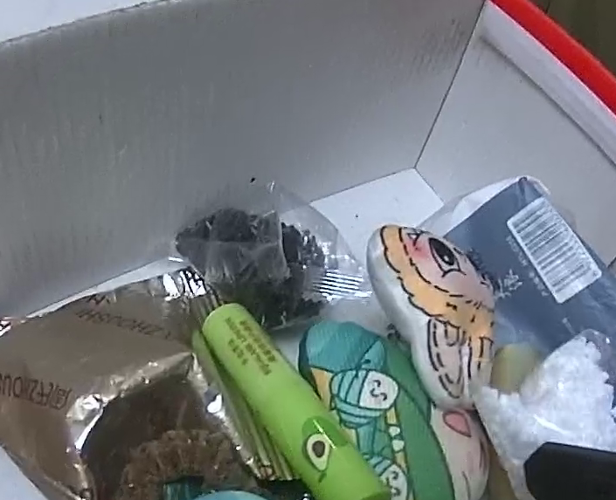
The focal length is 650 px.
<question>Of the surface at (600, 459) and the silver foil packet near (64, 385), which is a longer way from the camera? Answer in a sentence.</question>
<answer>Comparing the silver foil packet near (64, 385) and the surface at (600, 459), the more distant object is the silver foil packet near (64, 385).</answer>
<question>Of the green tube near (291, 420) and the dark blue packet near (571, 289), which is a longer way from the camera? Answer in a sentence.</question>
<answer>Comparing the dark blue packet near (571, 289) and the green tube near (291, 420), the more distant object is the dark blue packet.</answer>
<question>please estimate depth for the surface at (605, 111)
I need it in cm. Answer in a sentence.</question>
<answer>The distance from the camera to the surface at (605, 111) is 20.8 centimeters.</answer>
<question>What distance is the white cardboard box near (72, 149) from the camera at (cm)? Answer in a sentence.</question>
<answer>Seen from the camera, the white cardboard box near (72, 149) lies at a depth of 17.9 centimeters.</answer>
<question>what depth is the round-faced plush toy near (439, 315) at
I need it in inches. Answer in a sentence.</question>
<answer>Relative to the camera, the round-faced plush toy near (439, 315) sits at a depth of 7.2 inches.</answer>
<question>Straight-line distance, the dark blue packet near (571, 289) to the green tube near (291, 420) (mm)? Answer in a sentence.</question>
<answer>A straight line from the dark blue packet near (571, 289) to the green tube near (291, 420) would be 105 millimeters long.</answer>
